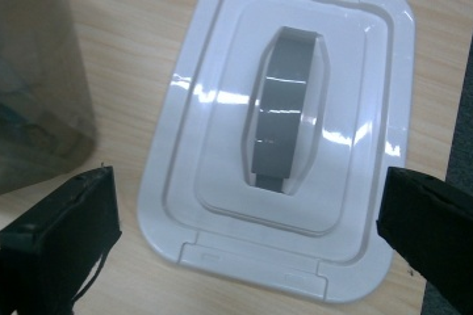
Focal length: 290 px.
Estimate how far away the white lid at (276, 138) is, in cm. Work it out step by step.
Actual size ≈ 17.5 cm
Opposite edges: (160, 122), (404, 156)
Size in pixels = √((404 - 160)² + (156 - 122)²) = 246 px
Depth = focal length × actual size / size in pixels = 290 × 17.5 / 246 = 20.6 cm
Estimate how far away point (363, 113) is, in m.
0.21
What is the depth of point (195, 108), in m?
0.21
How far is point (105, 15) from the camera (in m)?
0.23
